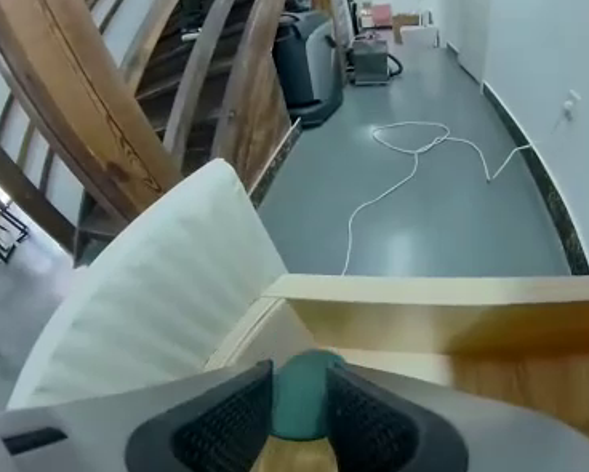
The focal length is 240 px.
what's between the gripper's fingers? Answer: a rounded dark green object
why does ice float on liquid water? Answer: ice is less dense than liquid water because its molecules spread out as it freezes.
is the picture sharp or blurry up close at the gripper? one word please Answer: blurry
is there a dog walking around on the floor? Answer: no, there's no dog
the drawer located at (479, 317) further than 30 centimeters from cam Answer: no
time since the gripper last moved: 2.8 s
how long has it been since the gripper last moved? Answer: 2.8 s
